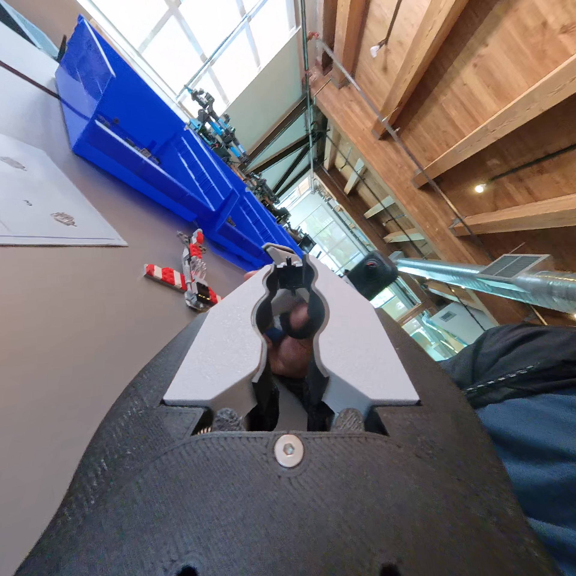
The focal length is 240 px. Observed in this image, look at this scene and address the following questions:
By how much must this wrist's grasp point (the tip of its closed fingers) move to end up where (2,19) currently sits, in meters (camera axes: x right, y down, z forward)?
(-1.435, -1.334, 1.063)

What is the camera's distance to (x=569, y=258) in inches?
127.59

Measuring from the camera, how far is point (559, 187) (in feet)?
9.051

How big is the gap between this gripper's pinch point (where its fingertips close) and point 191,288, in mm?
163

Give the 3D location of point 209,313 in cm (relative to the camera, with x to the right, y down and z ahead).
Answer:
(-3.1, 1.0, 9.4)

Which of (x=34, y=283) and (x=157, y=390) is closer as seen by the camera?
(x=157, y=390)

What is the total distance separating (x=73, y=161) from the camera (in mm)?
281

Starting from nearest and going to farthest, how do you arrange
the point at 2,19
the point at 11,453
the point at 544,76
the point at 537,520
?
the point at 11,453 < the point at 537,520 < the point at 2,19 < the point at 544,76

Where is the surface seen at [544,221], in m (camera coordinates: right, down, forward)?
(2.986, -0.777, 2.811)

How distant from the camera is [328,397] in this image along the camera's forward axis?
0.234ft

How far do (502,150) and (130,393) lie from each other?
4405 mm

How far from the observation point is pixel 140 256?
262 mm

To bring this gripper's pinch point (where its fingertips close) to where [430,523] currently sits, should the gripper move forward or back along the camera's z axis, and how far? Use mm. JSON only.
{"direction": "back", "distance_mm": 111}

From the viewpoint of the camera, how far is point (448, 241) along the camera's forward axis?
4754 mm

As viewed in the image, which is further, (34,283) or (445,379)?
(34,283)

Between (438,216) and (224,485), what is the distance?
570.1 centimetres

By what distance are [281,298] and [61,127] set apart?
37.4cm

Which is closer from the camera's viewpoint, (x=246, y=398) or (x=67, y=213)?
(x=246, y=398)

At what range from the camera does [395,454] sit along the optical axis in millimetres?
50

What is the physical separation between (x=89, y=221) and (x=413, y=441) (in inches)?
11.83

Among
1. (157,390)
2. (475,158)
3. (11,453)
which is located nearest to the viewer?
(157,390)

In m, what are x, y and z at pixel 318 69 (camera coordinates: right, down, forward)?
(0.570, -4.100, 4.527)

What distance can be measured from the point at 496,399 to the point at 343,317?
0.347 metres

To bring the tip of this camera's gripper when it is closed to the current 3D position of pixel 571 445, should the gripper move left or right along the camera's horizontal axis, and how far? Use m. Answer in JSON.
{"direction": "right", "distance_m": 0.255}

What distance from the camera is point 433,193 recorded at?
4.667 m

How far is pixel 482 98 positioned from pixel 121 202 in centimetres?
403.1

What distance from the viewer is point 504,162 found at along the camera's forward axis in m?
3.116
